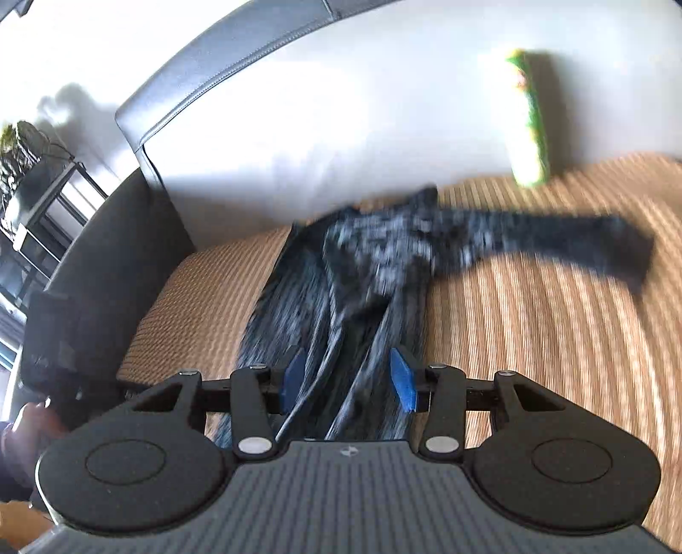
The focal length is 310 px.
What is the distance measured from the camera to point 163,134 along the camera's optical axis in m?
0.578

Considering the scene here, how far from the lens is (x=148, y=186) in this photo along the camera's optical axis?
68.1 centimetres

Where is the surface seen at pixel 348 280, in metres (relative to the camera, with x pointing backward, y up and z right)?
(-0.401, 0.007, 0.003)

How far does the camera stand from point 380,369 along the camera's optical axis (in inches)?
12.05

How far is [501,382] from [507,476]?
0.043 meters

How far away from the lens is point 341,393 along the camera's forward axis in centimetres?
31.5

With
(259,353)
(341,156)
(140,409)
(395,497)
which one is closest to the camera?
(395,497)

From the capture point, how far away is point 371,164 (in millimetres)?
550

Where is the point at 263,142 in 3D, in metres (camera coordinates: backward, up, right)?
(-0.561, 0.279, -0.161)

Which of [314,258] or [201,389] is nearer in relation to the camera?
[201,389]

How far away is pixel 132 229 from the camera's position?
0.638 m

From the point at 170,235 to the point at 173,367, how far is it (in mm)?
409

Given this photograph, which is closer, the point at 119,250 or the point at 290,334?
the point at 290,334

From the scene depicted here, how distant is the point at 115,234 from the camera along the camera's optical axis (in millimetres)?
601

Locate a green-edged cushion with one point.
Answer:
[529, 119]

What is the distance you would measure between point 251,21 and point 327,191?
1.220ft

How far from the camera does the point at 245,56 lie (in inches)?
17.35

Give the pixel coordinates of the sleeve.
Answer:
[588,243]

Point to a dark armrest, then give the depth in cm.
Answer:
(98, 255), 56.1 cm

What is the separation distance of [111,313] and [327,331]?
0.542 meters
